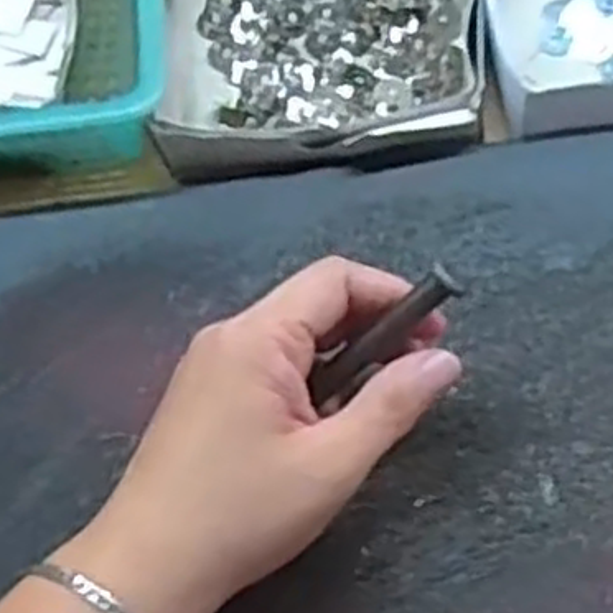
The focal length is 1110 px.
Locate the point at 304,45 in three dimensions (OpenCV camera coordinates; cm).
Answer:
(-0.1, -11.6, 49.8)

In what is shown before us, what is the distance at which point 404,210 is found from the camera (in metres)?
0.435

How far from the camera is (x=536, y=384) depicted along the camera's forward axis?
0.393m

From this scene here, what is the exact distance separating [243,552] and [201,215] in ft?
0.528

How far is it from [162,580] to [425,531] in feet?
0.322

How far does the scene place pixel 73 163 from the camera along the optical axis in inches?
18.74

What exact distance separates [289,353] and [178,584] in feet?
0.250

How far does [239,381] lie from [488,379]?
0.349ft

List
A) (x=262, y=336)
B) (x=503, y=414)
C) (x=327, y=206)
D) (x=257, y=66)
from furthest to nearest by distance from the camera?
(x=257, y=66) → (x=327, y=206) → (x=503, y=414) → (x=262, y=336)

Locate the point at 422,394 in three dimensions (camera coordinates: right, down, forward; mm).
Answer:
(38, 29, 356)

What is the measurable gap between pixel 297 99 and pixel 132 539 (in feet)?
0.730

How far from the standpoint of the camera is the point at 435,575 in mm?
370

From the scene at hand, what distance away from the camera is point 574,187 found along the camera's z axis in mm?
429

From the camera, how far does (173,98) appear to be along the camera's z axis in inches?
19.07

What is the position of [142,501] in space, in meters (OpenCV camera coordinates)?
(-0.049, 0.059, 0.341)

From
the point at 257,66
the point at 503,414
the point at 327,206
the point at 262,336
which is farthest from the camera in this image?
the point at 257,66

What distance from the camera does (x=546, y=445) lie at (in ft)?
1.259

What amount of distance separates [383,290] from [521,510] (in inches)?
3.58

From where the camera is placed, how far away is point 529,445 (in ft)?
1.264

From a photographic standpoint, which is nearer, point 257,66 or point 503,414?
point 503,414

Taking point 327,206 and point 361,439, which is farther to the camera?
point 327,206

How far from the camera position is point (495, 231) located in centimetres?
42.5
